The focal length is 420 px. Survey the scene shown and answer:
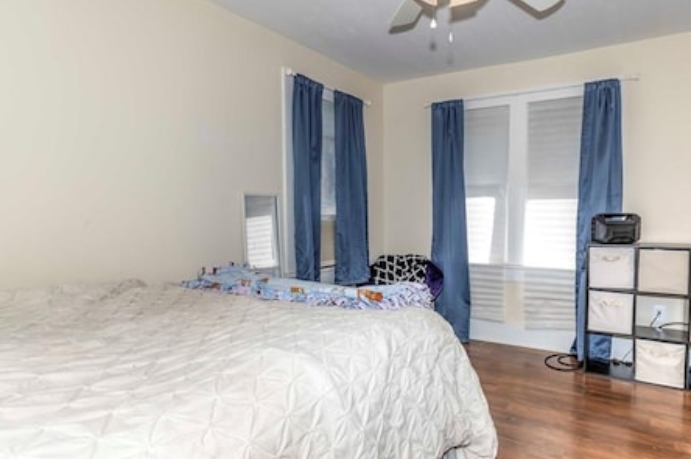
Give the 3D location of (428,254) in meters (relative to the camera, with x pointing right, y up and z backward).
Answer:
(0.86, -0.25, -4.19)

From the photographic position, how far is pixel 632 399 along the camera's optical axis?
8.47 ft

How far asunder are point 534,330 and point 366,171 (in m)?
2.10

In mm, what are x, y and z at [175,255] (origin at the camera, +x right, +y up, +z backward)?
(-989, -153, -2654)

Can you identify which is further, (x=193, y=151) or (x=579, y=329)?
(x=579, y=329)

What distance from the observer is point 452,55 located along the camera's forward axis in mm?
3447

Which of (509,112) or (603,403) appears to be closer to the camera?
(603,403)

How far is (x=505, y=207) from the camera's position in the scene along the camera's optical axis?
12.2ft

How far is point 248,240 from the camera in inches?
121

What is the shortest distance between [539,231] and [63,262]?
3.32 meters

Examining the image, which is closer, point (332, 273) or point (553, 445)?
point (553, 445)

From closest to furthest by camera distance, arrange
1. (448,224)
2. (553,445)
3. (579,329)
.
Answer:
(553,445)
(579,329)
(448,224)

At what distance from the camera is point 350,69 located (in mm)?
3899

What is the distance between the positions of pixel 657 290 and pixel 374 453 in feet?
8.53

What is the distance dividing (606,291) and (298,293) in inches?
92.3

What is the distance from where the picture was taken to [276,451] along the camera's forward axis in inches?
41.3

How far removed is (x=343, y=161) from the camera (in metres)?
3.71

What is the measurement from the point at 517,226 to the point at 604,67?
1.48 metres

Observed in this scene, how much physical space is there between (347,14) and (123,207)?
1817 mm

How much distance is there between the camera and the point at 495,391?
2.80 m

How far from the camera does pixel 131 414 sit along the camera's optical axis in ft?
3.14

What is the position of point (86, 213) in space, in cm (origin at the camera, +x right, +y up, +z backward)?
(-126, 8, -226)

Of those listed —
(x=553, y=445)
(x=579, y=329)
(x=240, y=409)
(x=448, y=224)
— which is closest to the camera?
(x=240, y=409)
